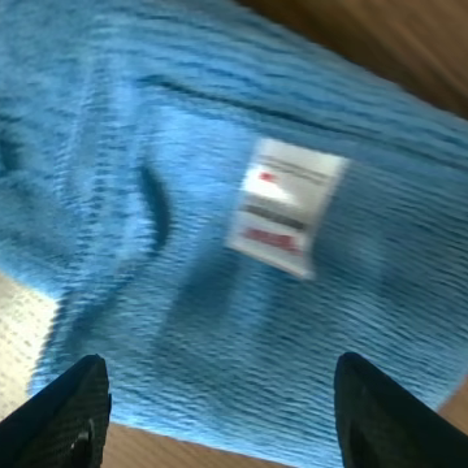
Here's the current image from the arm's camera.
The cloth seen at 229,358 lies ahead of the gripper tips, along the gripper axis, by 2.7 centimeters.
